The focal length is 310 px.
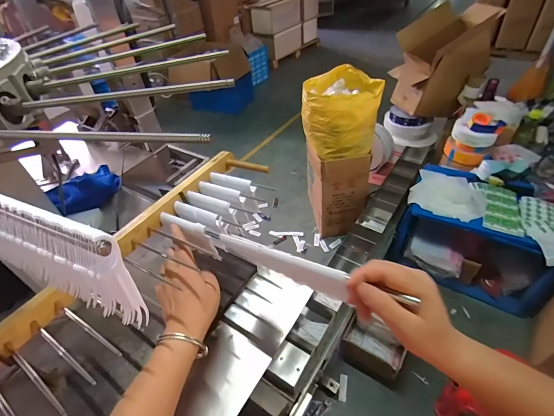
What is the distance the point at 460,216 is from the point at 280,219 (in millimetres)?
1022

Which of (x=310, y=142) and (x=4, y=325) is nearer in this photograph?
(x=4, y=325)

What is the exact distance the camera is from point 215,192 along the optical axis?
1.618 ft

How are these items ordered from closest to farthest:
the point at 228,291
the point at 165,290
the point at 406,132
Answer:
the point at 165,290 < the point at 228,291 < the point at 406,132

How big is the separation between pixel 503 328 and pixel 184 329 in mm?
1633

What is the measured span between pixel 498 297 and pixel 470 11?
1.667m

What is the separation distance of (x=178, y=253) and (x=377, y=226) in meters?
1.244

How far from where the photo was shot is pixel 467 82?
1941mm

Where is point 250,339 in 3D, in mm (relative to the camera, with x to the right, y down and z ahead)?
(-38, 189, 443)

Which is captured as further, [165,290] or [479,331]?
[479,331]

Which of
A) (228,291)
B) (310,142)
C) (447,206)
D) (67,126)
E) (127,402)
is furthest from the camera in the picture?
(310,142)

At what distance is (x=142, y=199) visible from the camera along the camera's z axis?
2.257 ft

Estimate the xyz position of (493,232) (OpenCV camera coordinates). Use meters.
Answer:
(0.901, 0.102, 1.284)

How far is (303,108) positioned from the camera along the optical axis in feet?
4.863

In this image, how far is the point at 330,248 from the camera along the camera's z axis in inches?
70.60

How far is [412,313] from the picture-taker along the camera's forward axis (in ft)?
0.916

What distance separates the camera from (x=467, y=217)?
1.345 m

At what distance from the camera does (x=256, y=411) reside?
1.057 m

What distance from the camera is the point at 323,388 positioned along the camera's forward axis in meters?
1.244

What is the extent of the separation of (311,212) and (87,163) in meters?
1.406

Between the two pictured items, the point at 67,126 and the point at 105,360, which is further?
the point at 67,126

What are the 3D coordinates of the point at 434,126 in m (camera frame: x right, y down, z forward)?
(1.111, -0.575, 2.182)

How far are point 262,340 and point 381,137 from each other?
6.216 ft
